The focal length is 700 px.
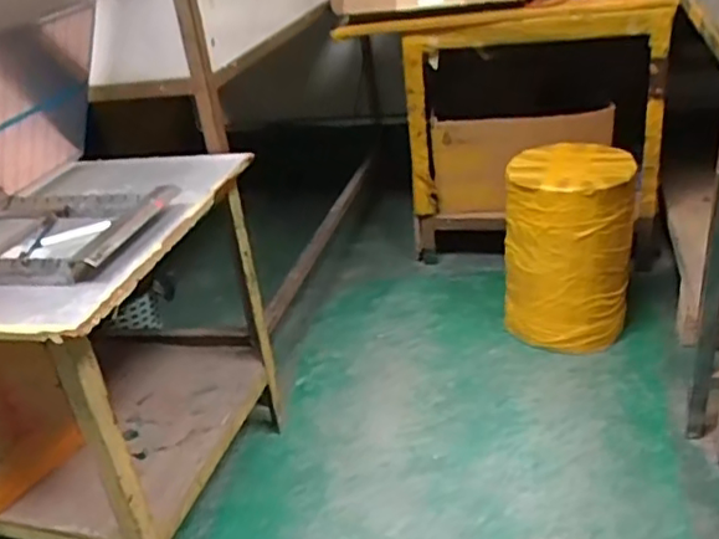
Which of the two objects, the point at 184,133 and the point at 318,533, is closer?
the point at 318,533

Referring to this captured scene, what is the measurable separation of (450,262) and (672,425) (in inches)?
25.87

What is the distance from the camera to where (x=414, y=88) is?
1.438 metres

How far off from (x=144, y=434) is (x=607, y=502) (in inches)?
26.84

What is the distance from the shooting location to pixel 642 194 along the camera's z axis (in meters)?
1.544

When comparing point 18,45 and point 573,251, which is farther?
point 573,251

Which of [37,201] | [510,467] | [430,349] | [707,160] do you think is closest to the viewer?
[37,201]

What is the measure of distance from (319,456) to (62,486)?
15.57 inches

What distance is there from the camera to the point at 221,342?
119.0cm

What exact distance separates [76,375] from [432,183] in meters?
1.017

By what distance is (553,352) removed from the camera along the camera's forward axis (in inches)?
52.91

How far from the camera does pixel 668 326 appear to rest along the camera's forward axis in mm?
1381

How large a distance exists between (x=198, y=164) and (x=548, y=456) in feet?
2.308

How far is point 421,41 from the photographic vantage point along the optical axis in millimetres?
1380

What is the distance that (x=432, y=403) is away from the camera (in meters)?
1.257

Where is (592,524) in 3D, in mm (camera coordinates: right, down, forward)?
(327, 358, 992)

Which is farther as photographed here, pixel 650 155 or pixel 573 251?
pixel 650 155

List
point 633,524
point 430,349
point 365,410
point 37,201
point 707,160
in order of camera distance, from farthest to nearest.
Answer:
point 707,160 > point 430,349 > point 365,410 > point 633,524 > point 37,201

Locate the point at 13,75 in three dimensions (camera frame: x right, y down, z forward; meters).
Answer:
(-0.494, -0.277, 0.986)

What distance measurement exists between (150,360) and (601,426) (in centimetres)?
74.8

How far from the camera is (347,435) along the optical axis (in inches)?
46.29

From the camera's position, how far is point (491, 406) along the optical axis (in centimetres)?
121.2

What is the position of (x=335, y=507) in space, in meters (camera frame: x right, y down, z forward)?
(-0.035, 0.355, 1.046)
